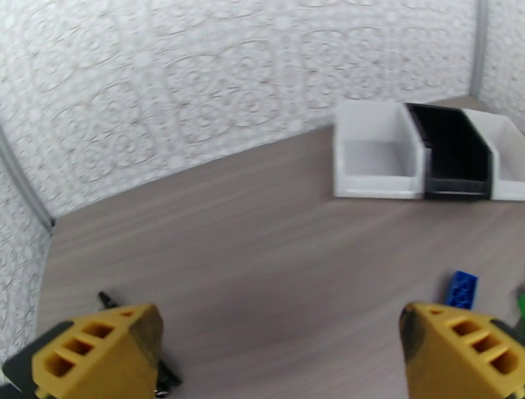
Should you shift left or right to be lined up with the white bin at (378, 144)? right
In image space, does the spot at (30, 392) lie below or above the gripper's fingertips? below
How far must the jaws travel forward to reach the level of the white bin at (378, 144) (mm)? 381 mm
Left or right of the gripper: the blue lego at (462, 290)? right
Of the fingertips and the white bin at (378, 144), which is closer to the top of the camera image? the white bin at (378, 144)
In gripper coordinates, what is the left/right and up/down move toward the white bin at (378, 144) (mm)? right: 181 mm; down: 52 mm
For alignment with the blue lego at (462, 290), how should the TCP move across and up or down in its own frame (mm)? right: 201 mm; down: 115 mm
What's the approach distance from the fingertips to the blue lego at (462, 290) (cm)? 9 cm
